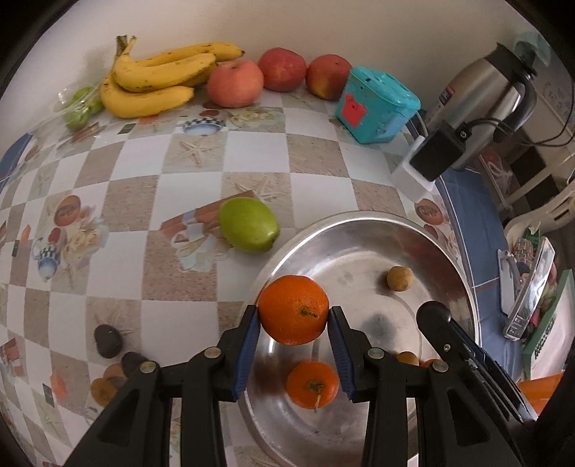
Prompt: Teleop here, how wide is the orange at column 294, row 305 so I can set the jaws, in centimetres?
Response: 3.6 centimetres.

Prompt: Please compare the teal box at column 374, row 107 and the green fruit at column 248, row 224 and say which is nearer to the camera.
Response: The green fruit.

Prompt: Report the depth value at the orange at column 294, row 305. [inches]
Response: 4.2 inches.

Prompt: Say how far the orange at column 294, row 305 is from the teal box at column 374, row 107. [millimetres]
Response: 228 millimetres.

